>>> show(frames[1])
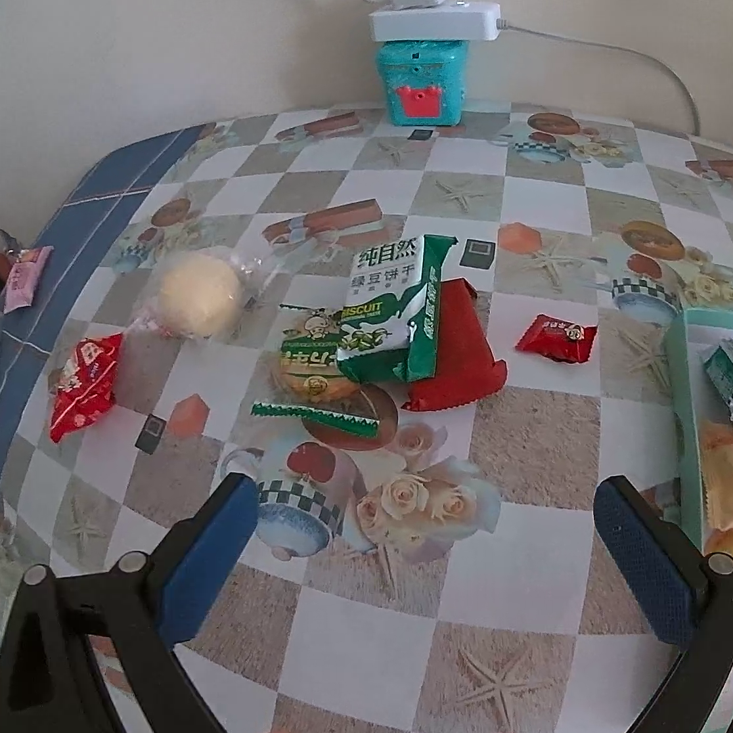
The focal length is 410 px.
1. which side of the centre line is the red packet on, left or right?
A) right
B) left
B
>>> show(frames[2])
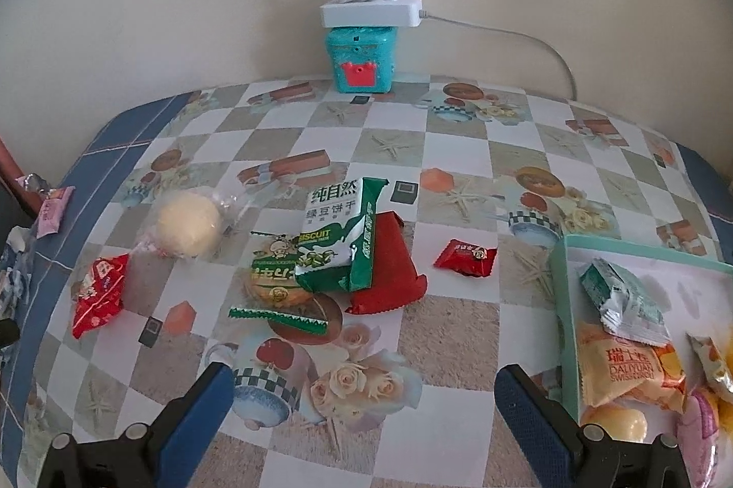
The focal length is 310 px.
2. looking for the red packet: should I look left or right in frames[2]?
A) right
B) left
B
